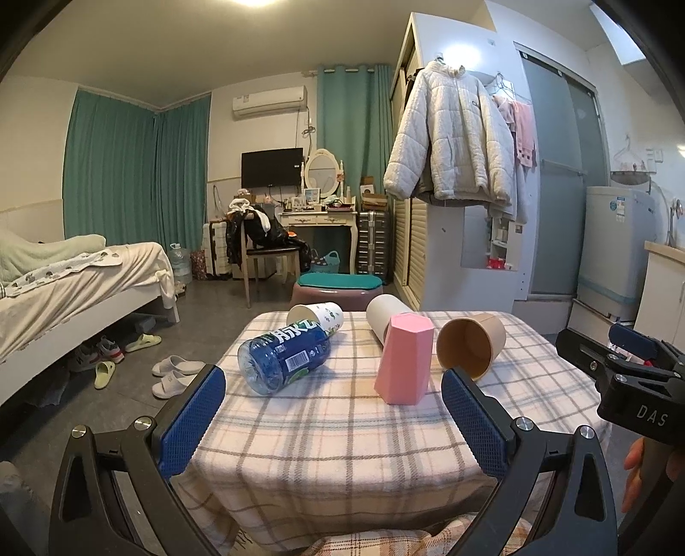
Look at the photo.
Q: Moving the blue-labelled plastic bottle horizontally to reach the brown paper cup at (469,342): right or left?
A: Right.
Q: Toward which side of the frame must the white cup at (326,313) be moved to get to the brown paper cup at (469,342)? Say left or right.
A: Right.
Q: How does the white cup at (326,313) compare with the blue-labelled plastic bottle in distance from the camera? Answer closer or farther.
A: Farther.
Q: Quick check: is the blue-labelled plastic bottle less than 16 cm wide? True or false?
A: True.
